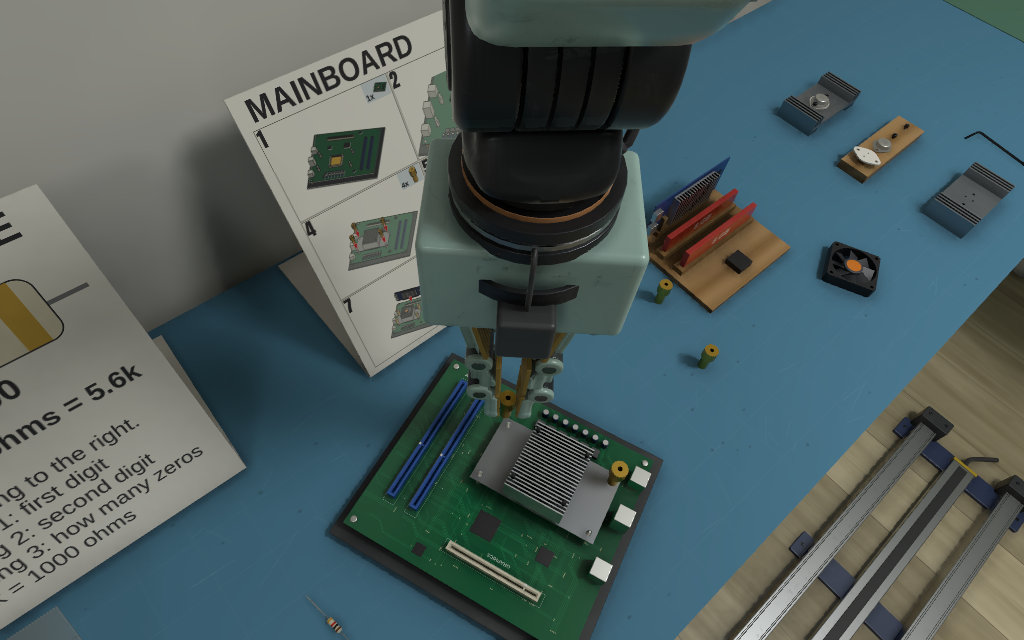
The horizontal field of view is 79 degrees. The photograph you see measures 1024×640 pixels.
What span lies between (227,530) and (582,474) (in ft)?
1.091

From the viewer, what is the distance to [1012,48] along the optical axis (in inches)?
43.26

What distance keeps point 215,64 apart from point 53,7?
12.3 centimetres

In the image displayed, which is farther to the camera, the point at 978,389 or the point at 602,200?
the point at 978,389

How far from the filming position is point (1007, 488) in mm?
1454

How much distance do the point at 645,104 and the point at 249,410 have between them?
0.548 meters

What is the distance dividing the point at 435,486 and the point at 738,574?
3.391ft

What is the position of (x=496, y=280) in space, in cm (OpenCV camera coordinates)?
(-0.8, -2.1, 32.5)

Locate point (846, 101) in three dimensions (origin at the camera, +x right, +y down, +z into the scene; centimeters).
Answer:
(51.8, -33.8, 96.3)

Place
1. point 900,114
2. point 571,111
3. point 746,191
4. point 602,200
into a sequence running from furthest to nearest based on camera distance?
point 900,114 > point 746,191 > point 602,200 > point 571,111

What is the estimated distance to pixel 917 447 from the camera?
4.941 ft

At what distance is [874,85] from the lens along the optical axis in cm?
101.3

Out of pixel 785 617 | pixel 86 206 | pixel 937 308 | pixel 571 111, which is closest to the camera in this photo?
pixel 571 111

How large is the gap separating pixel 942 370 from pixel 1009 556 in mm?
480

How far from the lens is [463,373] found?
65.6cm

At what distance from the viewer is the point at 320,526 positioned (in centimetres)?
58.4

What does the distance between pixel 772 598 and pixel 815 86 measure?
100.3 cm

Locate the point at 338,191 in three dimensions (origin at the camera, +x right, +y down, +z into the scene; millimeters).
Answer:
(-162, -120, 582)

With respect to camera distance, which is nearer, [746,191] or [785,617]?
[746,191]

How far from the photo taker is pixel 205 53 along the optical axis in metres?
0.532

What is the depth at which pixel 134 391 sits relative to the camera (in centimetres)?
52.2

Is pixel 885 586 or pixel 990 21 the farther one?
pixel 885 586

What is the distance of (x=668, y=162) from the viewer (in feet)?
2.896
